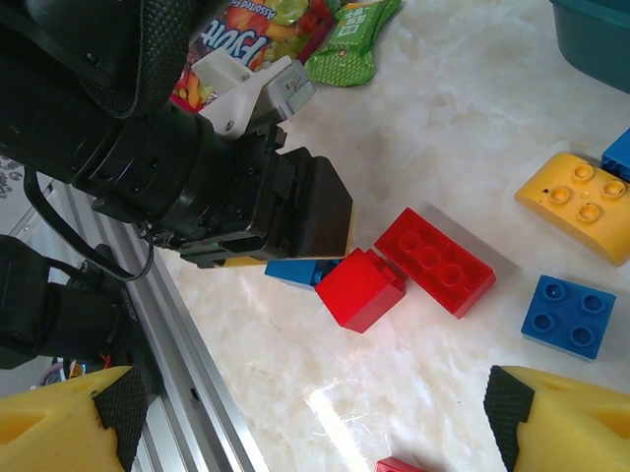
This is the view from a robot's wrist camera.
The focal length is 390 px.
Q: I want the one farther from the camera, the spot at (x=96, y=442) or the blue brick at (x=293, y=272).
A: blue brick at (x=293, y=272)
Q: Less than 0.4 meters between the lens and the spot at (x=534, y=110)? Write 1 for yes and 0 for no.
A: 1
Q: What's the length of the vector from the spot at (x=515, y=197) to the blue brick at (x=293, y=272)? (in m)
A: 0.141
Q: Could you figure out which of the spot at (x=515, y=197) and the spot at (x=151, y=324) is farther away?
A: spot at (x=151, y=324)
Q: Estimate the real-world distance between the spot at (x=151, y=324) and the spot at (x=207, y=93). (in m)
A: 0.221
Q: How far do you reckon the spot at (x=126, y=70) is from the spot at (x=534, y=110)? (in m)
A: 0.233
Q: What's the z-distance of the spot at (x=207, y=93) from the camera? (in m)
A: 0.368
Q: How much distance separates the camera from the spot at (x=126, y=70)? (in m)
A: 0.124
